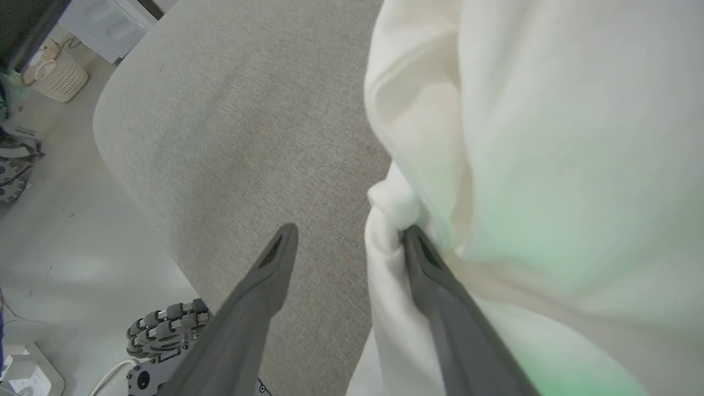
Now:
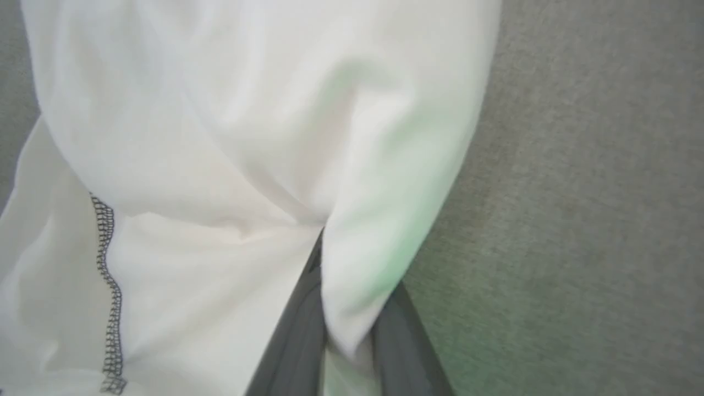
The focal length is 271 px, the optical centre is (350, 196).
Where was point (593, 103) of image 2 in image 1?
out of view
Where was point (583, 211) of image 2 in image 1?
out of view
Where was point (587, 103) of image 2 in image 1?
out of view
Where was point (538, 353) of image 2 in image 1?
out of view
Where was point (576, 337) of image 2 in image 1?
out of view
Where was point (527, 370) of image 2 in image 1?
out of view
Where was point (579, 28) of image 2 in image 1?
out of view
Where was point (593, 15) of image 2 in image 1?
out of view
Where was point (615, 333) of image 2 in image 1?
out of view
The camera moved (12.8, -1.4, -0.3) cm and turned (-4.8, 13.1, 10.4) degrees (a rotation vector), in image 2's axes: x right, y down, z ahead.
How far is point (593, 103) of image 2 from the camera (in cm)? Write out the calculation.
Match in image 1: out of view, so can't triangulate
Depth by eye ≈ 11.4 cm
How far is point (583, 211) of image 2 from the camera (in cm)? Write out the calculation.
Match in image 1: out of view, so can't triangulate
Depth by eye ≈ 10.4 cm
